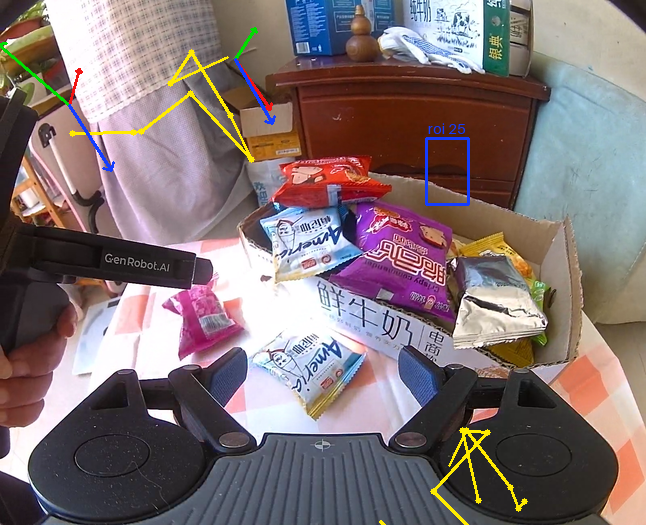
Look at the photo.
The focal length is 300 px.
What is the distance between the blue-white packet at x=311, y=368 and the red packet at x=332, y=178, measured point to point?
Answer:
about 151 mm
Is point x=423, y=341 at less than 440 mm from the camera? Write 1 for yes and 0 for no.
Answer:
1
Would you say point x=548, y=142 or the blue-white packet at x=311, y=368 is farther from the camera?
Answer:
point x=548, y=142
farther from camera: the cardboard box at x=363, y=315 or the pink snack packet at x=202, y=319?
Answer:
the pink snack packet
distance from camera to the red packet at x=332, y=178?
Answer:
about 229 mm
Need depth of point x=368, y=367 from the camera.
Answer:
about 246 mm
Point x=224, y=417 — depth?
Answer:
about 64 mm
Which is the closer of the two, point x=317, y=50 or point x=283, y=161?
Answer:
point x=317, y=50
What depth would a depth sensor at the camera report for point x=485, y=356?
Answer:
about 174 mm
